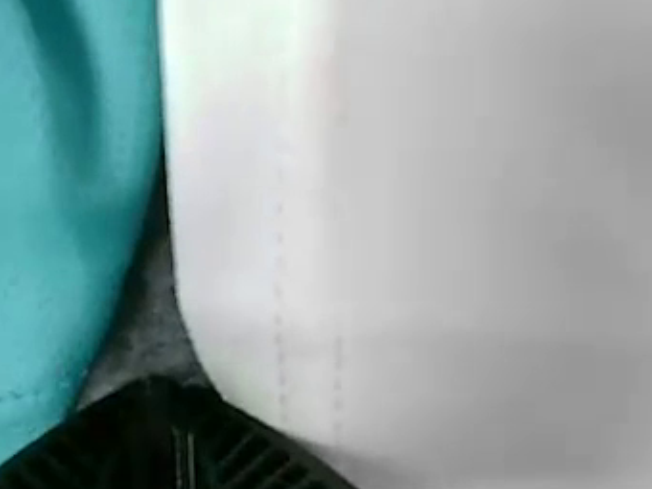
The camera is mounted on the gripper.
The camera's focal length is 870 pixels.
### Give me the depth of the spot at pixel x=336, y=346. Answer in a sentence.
The depth at the spot at pixel x=336, y=346 is 11.6 centimeters.

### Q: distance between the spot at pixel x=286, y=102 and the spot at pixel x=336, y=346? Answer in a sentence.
The Euclidean distance from the spot at pixel x=286, y=102 to the spot at pixel x=336, y=346 measures 3.4 centimeters.

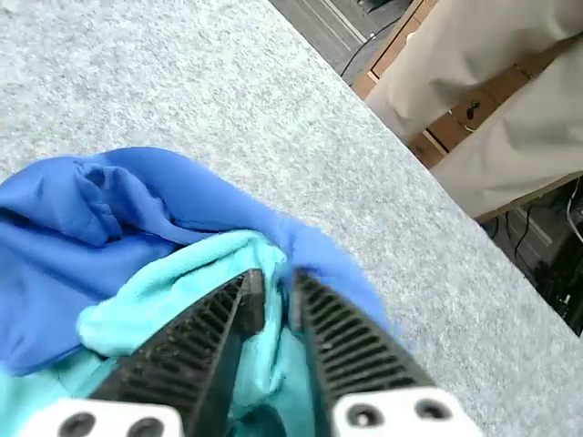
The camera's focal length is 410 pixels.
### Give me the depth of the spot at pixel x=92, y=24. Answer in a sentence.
The depth at the spot at pixel x=92, y=24 is 26.5 centimeters.

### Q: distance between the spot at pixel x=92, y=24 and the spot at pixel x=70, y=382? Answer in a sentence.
The Euclidean distance from the spot at pixel x=92, y=24 to the spot at pixel x=70, y=382 measures 21.7 centimeters.

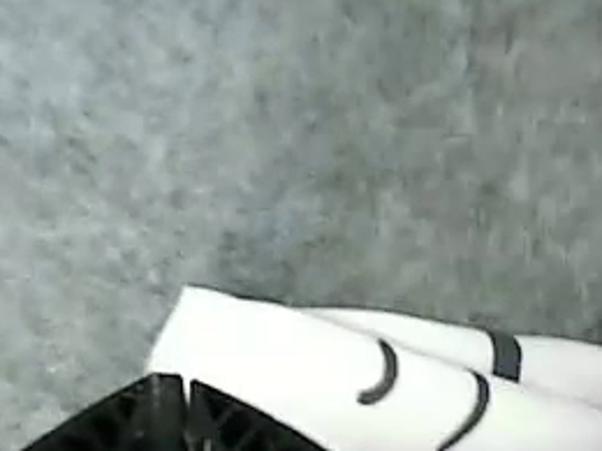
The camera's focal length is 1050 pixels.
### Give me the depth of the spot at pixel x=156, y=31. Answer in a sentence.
The depth at the spot at pixel x=156, y=31 is 15.4 centimeters.

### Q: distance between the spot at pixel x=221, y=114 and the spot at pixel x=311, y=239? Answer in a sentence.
The Euclidean distance from the spot at pixel x=221, y=114 to the spot at pixel x=311, y=239 measures 2.4 centimeters.

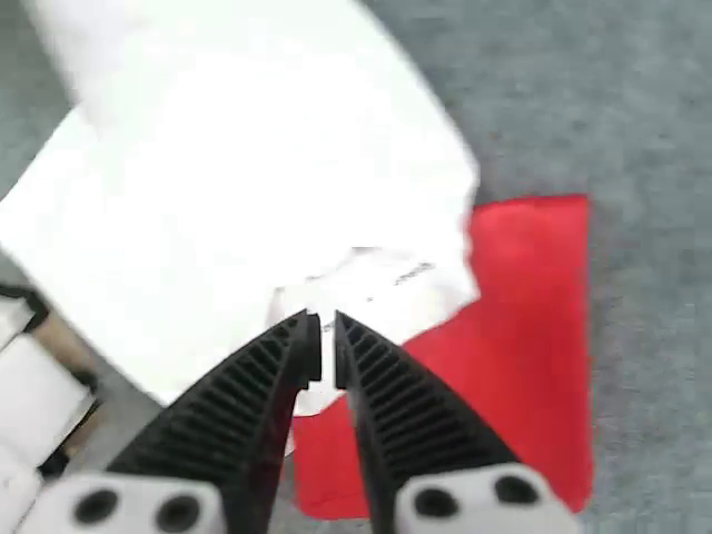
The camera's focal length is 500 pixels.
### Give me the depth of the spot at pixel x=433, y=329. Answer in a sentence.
The depth at the spot at pixel x=433, y=329 is 22.6 centimeters.

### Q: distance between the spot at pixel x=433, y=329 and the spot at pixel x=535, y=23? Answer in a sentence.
The Euclidean distance from the spot at pixel x=433, y=329 to the spot at pixel x=535, y=23 measures 12.7 centimeters.

